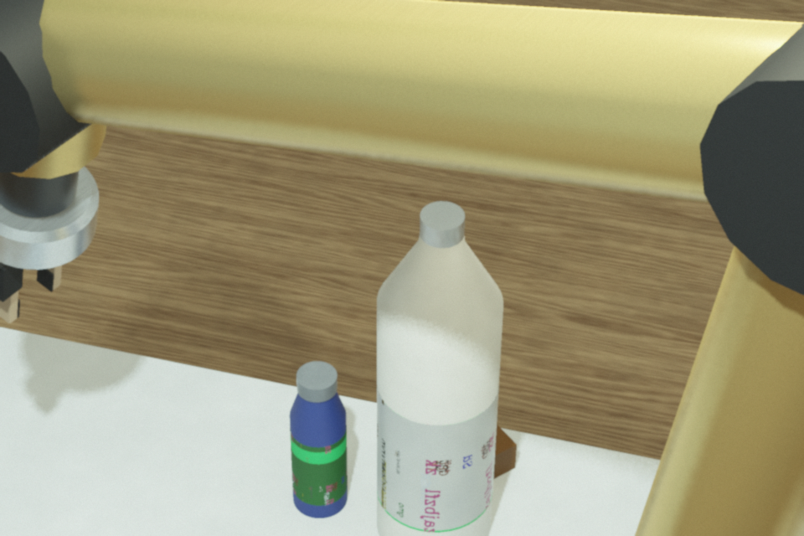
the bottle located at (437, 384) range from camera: 1.4 meters
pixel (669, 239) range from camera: 3.1 meters
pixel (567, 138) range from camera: 0.9 meters
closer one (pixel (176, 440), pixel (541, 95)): pixel (541, 95)
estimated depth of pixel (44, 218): 1.2 meters
